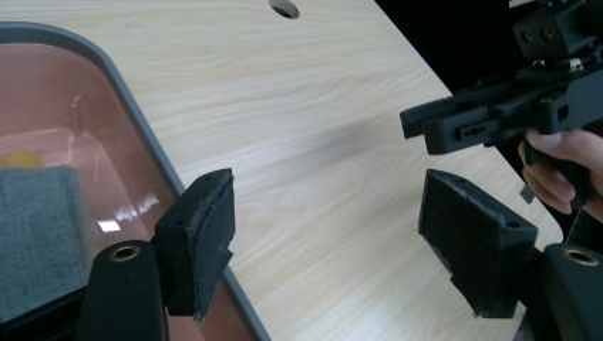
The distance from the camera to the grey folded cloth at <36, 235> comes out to 0.14 m.
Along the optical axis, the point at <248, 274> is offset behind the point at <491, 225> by 0.18 m.
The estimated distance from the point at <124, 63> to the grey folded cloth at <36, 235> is 0.20 m.
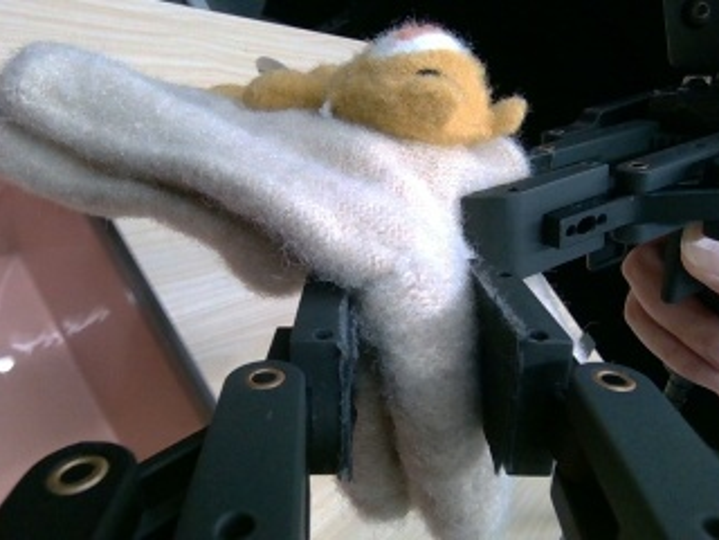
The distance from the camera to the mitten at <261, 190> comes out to 0.09 m.
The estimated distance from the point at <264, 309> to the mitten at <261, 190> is 0.26 m.
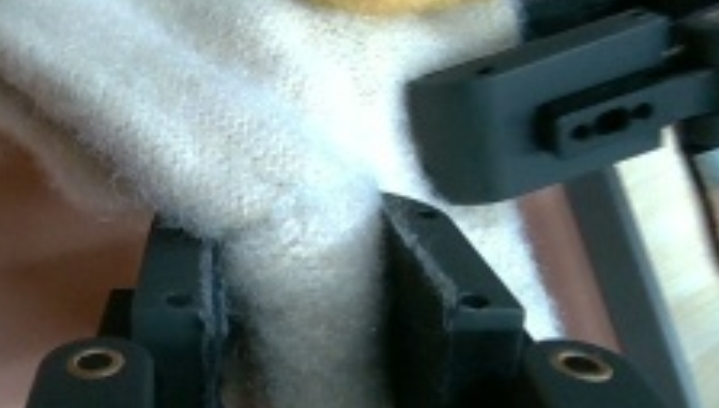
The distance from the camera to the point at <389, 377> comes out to 0.09 m.
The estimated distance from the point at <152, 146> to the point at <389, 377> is 0.04 m.
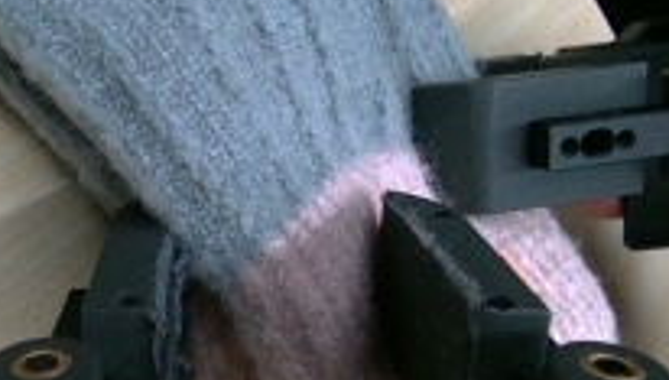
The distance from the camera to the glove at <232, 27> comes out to 0.10 m.
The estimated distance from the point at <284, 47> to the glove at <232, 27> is 0.01 m.
